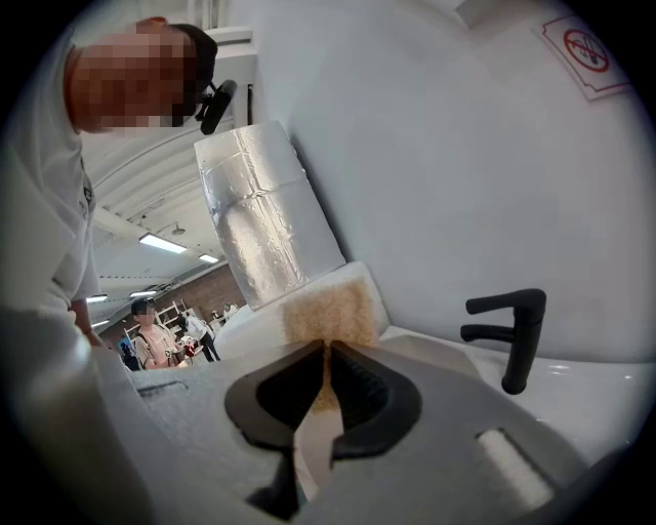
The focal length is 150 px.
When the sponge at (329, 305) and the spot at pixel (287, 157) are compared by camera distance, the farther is the spot at pixel (287, 157).
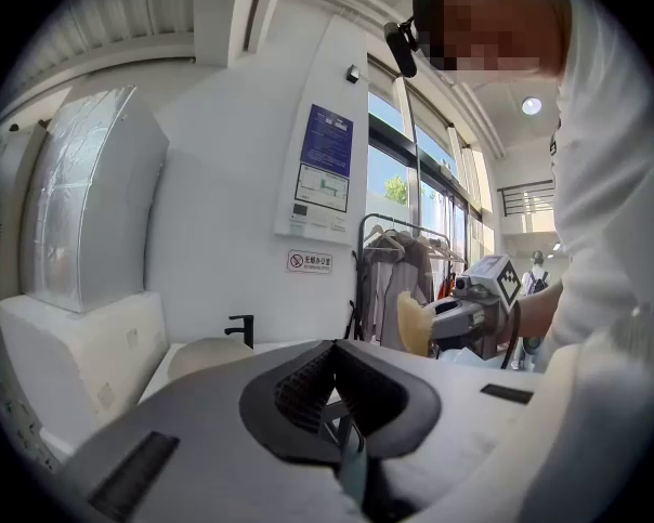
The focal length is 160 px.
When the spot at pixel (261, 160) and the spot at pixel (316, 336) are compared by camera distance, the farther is the spot at pixel (316, 336).
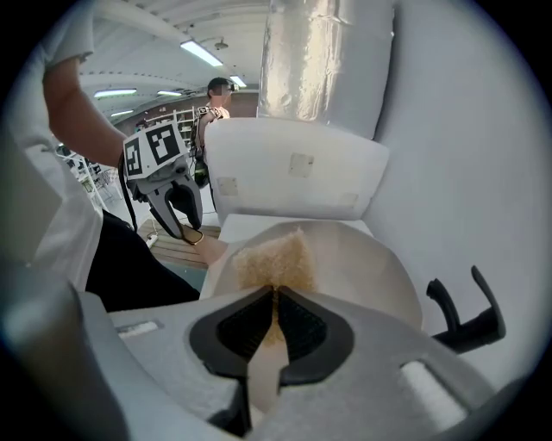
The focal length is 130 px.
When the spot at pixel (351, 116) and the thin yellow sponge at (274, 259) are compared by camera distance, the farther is the spot at pixel (351, 116).
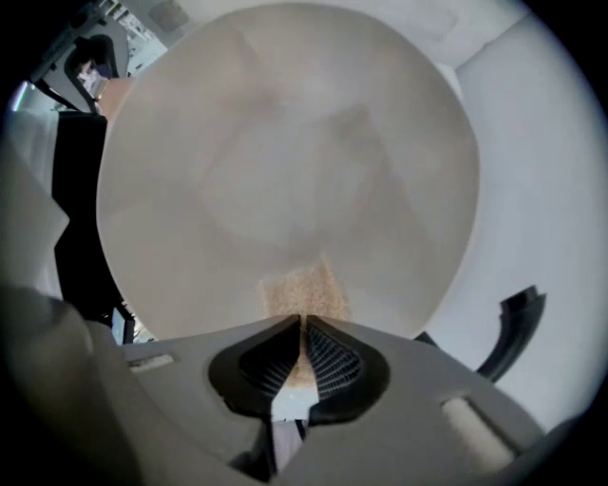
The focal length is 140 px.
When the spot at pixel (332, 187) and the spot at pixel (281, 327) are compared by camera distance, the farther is the spot at pixel (332, 187).
